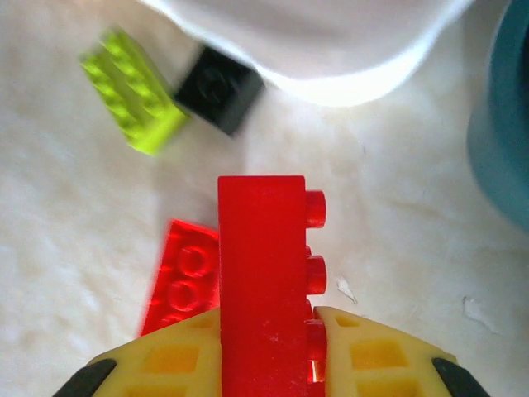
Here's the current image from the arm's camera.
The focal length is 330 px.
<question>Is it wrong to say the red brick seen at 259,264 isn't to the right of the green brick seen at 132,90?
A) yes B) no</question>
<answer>A</answer>
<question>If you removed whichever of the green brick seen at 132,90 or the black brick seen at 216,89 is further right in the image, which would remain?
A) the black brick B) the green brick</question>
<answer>B</answer>
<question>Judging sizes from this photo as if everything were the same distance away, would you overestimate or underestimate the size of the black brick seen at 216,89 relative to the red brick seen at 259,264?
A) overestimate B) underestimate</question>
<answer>B</answer>
